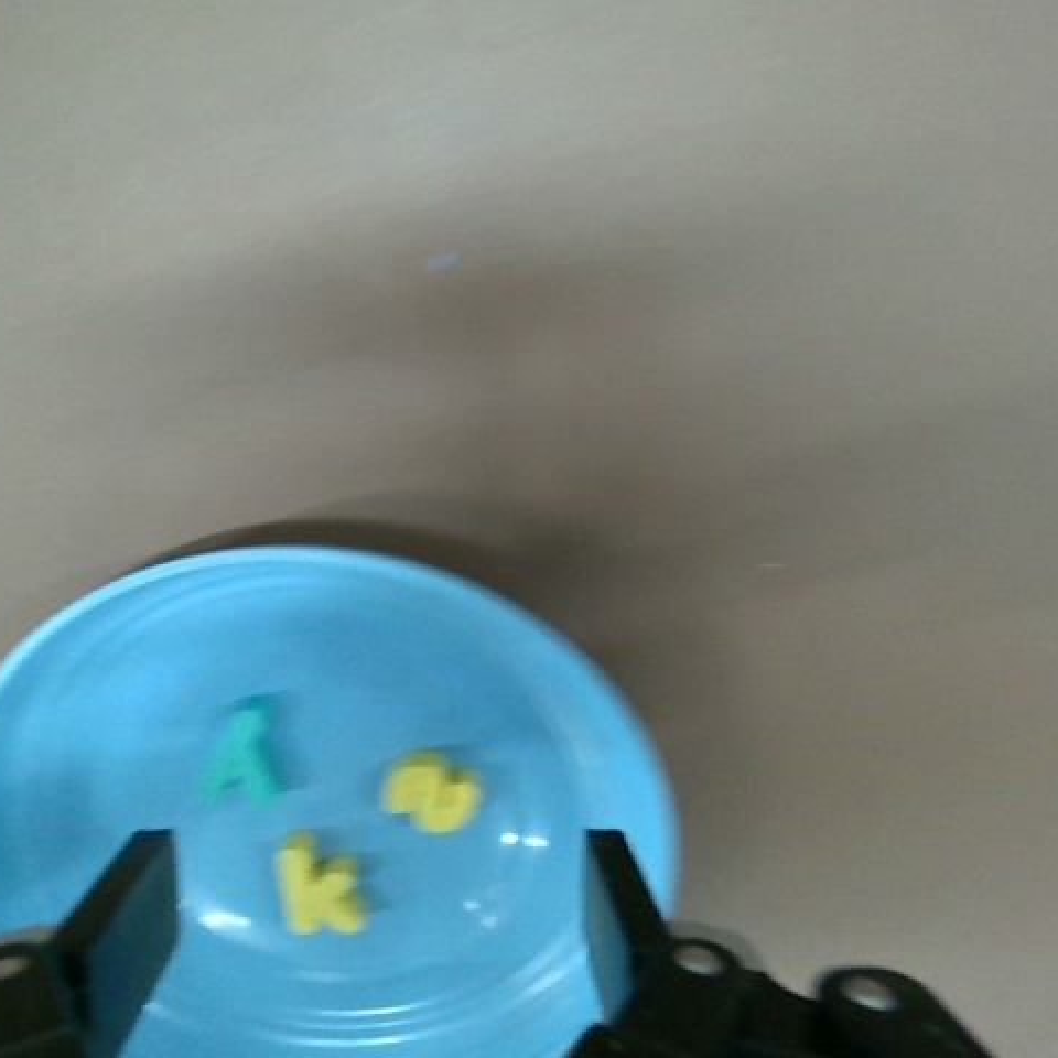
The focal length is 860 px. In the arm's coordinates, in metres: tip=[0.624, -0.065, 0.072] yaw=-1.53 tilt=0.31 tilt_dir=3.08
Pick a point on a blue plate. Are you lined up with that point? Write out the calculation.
Blue plate: at (362, 660)
Spot straight below the gripper: (403, 666)
Offset right in the image ≈ -0.011 m
Offset up in the image ≈ 0.001 m
Image right, in the arm's axes = (cos(yaw), sin(yaw)) = (cos(-1.53), sin(-1.53)) = (0.041, -0.999)
Image up, in the arm's axes = (-sin(yaw), cos(yaw)) = (0.999, 0.041)
Move = offset right × image right + offset up × image up = -0.011 × (0.041, -0.999) + 0.001 × (0.999, 0.041) = (0.001, 0.011) m
Goal = tip + move = (0.624, -0.065) + (0.001, 0.011) = (0.625, -0.054) m
Distance to move = √(0.001² + 0.011²) = 0.011 m
Lined up (within 0.02 m)? 0.011 < 0.02, so yes
